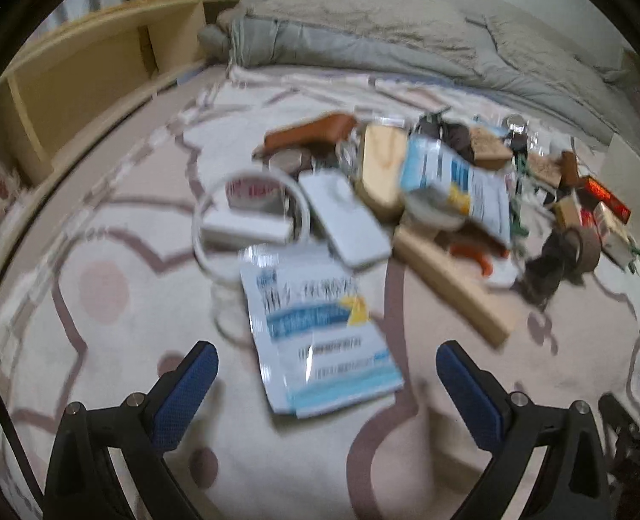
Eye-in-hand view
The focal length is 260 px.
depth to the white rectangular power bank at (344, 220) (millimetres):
172
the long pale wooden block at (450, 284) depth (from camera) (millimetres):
139
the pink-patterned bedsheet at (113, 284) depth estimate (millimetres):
146
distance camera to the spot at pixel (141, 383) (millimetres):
110
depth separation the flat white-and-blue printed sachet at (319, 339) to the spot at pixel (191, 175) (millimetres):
105
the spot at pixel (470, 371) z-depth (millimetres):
78
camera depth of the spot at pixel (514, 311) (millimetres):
135
